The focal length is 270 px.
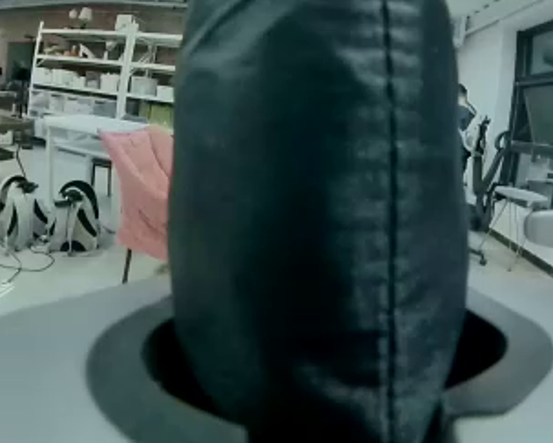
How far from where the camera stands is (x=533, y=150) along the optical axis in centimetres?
213.5

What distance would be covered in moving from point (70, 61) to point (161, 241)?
12.117ft

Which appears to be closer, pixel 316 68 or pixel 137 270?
pixel 316 68

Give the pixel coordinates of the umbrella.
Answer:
[313,216]

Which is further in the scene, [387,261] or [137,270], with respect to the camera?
[137,270]

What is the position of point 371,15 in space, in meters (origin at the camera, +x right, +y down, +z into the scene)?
(0.020, -0.044, 0.046)

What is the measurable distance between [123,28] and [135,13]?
2.074ft

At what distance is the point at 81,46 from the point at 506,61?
572.9 cm

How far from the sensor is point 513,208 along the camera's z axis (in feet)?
7.107

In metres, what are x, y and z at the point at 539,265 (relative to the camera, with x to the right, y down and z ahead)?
(2.331, 0.590, 1.935)

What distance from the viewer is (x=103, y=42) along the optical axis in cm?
312.3

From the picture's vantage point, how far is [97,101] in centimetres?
323.9

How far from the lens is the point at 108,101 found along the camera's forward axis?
3.247 meters

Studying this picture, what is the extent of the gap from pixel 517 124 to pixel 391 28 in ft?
12.454

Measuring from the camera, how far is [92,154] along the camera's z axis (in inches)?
82.36

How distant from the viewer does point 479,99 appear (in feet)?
8.746

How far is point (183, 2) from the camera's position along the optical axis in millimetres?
3072

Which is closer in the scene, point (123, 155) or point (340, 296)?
point (340, 296)
